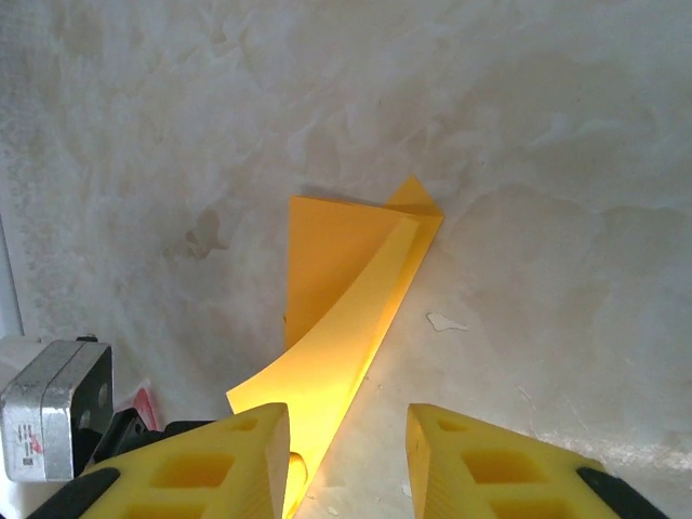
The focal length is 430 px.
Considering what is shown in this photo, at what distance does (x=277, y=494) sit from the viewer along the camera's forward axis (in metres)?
0.081

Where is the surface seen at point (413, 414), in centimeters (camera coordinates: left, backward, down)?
(-1.3, -8.4, 3.0)

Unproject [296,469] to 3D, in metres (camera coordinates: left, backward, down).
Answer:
(0.023, -0.197, 0.096)

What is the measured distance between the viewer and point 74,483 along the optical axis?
0.198ft

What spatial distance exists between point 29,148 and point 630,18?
563 millimetres

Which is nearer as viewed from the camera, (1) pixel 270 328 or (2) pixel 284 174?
(2) pixel 284 174

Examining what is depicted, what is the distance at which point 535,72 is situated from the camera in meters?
0.128

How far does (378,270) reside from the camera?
167mm

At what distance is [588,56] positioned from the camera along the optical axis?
11.9 centimetres

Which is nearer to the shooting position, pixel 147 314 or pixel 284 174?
pixel 284 174

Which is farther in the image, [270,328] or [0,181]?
[0,181]

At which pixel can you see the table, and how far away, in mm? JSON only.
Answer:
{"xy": [541, 162], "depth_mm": 130}

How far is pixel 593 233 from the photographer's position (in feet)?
0.405

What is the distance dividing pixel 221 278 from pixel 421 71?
0.163m

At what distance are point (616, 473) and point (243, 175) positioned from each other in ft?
0.662

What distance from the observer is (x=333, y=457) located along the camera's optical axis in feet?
0.687

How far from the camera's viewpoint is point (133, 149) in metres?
0.306

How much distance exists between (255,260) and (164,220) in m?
0.100
